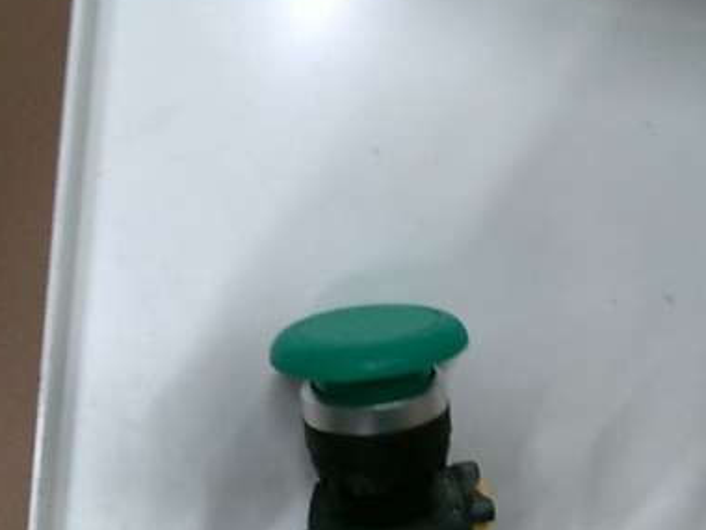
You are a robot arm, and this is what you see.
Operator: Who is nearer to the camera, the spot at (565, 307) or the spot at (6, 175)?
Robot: the spot at (565, 307)
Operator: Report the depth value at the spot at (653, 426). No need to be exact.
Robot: approximately 19 cm
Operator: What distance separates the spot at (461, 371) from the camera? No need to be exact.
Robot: approximately 19 cm
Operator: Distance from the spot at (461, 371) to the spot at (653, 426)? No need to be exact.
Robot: approximately 6 cm
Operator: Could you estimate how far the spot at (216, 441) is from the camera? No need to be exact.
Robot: approximately 19 cm
